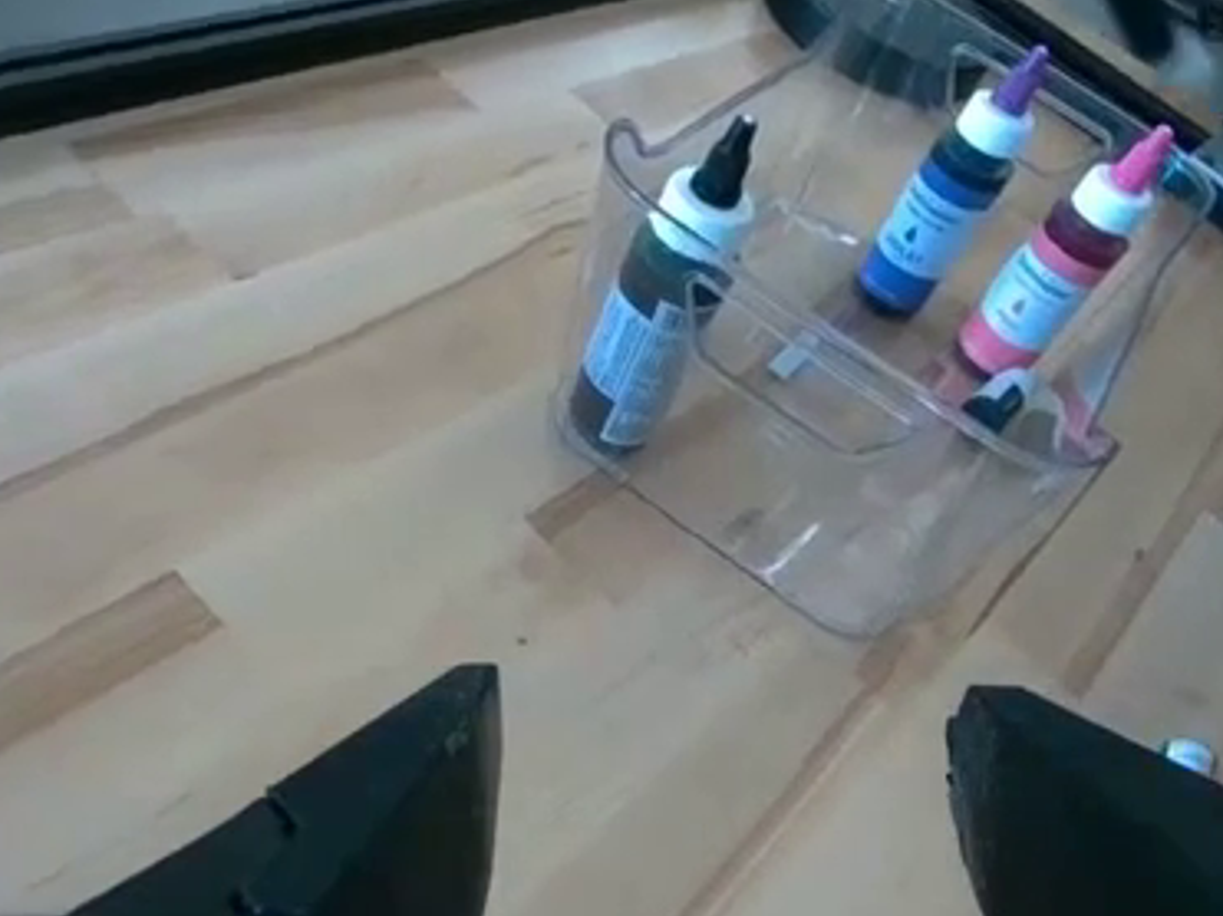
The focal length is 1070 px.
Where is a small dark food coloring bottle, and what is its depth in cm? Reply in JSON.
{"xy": [664, 294], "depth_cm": 31.7}
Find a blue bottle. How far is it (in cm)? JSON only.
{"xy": [964, 176], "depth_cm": 43.0}
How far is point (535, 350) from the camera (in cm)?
38.7
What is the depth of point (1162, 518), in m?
0.423
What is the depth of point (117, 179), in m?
0.384
